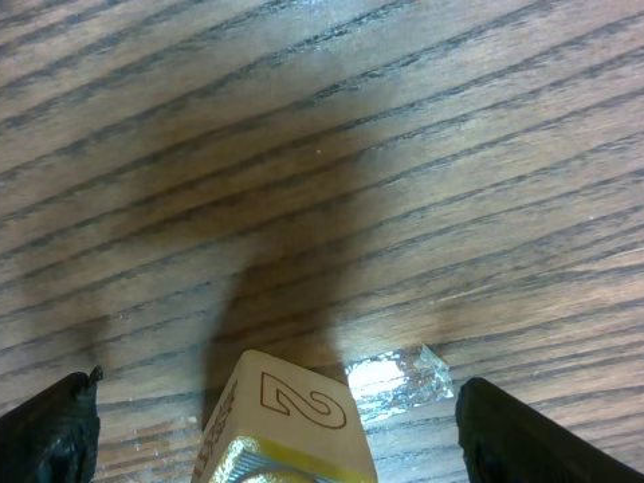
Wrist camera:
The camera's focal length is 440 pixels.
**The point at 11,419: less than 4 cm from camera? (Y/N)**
N

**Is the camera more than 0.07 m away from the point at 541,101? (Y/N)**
Y

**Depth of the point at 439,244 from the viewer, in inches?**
4.0 in

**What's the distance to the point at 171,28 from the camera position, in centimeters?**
8.3 cm

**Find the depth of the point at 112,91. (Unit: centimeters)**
8.5 cm

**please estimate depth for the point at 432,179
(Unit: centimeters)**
9.8 cm

